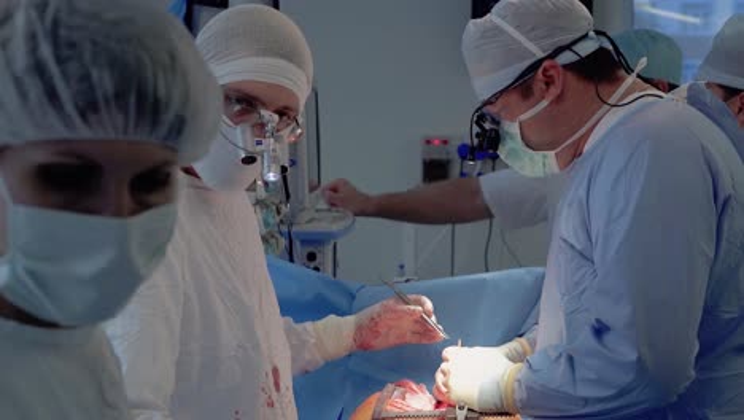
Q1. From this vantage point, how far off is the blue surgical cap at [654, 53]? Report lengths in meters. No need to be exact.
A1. around 1.93 m

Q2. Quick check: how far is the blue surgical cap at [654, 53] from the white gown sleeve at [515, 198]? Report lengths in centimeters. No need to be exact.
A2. around 35 cm

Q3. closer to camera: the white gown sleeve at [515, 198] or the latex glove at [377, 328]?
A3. the latex glove

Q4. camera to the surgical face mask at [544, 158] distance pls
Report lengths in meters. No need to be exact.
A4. around 1.43 m

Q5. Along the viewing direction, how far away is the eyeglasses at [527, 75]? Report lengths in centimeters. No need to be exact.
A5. around 135 cm

